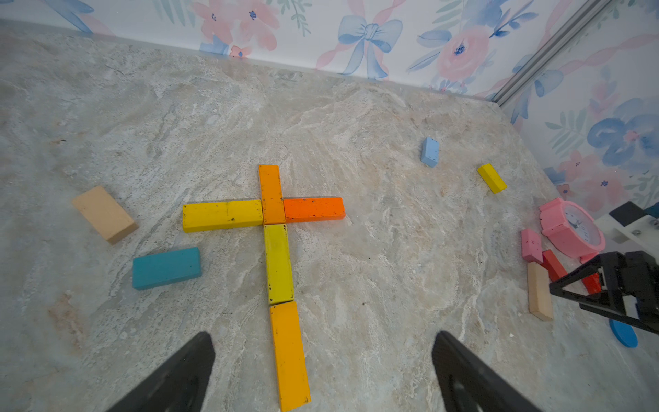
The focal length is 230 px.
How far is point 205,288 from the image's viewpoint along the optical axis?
0.253m

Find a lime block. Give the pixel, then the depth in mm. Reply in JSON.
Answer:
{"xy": [278, 264], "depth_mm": 274}

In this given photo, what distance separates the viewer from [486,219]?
442 mm

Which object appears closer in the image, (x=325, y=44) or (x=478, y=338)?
(x=478, y=338)

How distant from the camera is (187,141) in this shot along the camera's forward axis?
0.324 m

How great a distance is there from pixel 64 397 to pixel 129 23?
1.605 ft

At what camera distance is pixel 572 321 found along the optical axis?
1.279 ft

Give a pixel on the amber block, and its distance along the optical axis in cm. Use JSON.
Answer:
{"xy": [289, 354], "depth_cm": 23.7}

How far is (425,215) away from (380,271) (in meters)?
0.140

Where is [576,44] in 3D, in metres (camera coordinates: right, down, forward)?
(0.615, -0.377, 0.564)

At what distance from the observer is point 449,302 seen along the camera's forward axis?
33.6 cm

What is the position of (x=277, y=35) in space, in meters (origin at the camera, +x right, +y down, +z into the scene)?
(-0.091, -0.315, 0.446)

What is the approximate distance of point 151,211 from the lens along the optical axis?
27.1 cm

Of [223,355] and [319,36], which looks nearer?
[223,355]

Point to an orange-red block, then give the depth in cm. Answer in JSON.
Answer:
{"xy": [313, 209], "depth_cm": 32.1}

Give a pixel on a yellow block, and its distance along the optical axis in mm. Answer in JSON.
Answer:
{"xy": [222, 215], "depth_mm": 279}

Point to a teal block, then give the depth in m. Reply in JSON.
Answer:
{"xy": [165, 267], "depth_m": 0.238}

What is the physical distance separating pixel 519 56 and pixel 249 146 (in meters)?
0.742

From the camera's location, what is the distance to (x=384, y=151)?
439mm

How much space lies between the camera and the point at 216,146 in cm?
33.6

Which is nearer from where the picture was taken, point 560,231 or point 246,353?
point 246,353

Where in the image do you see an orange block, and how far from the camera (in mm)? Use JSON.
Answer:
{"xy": [271, 195], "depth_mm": 311}

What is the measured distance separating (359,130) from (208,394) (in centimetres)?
42.0
